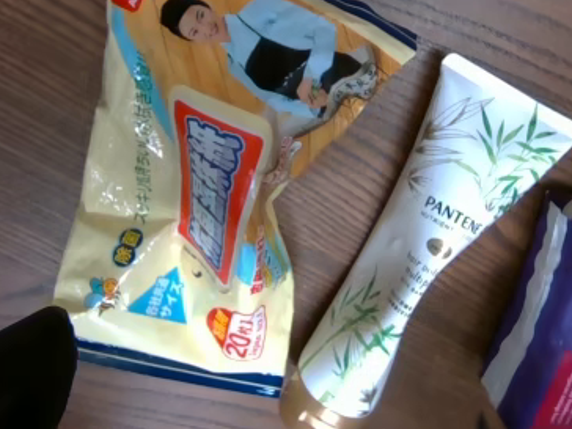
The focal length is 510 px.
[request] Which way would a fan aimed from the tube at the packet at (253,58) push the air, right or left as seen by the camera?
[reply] left
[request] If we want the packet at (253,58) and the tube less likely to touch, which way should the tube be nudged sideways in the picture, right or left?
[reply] right
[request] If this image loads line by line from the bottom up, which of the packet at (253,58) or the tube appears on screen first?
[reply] the tube
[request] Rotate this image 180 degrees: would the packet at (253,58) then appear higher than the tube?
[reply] no
